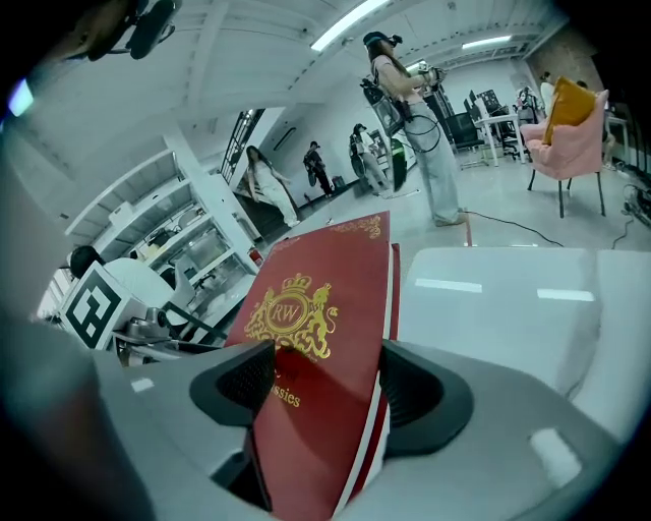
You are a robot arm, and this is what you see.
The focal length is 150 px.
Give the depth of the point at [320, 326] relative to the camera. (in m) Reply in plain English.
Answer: It's about 0.10 m away.
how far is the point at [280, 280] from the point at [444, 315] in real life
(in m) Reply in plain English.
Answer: Somewhere around 0.21 m.
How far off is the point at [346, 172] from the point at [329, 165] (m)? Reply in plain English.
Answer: Roughly 0.58 m.
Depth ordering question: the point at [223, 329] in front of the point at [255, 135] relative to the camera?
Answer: Yes.
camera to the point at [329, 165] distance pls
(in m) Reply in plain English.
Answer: I'd say 4.05 m.
